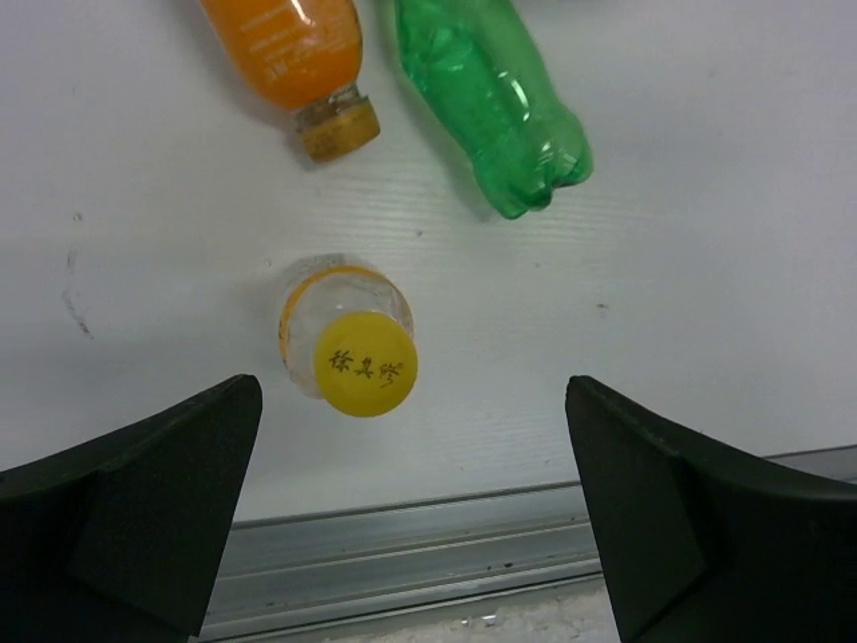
### If the gripper were to line up with the green bottle near (493, 102), would it shift left or right?
right

### Please say distance from gripper finger tip until the orange bottle near (289, 46). Answer in millimetres.
164 millimeters

### pointing line of jaws within 30 millimeters of the yellow cap near (351, 351)
(yes/no)
yes

### left or right for the aluminium rail near (402, 551)
left

### Depth of the aluminium rail near (402, 551) from the viewer (millimetres)?
323 millimeters

### 100 millimeters forward along the gripper axis — would that still leave it short of the green bottle near (493, 102)? (yes/no)
yes

